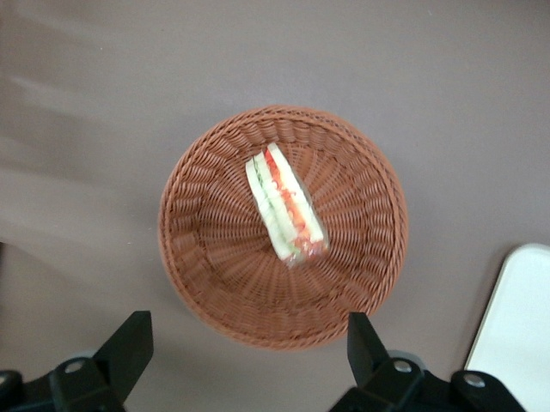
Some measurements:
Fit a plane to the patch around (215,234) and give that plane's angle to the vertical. 86 deg
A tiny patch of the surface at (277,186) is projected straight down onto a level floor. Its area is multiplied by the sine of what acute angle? 41 deg
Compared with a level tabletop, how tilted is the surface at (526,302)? 0 deg
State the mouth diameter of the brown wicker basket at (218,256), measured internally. 275 millimetres
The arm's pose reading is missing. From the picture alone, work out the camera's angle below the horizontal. 83 deg
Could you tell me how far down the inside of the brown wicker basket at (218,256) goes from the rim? 47 millimetres
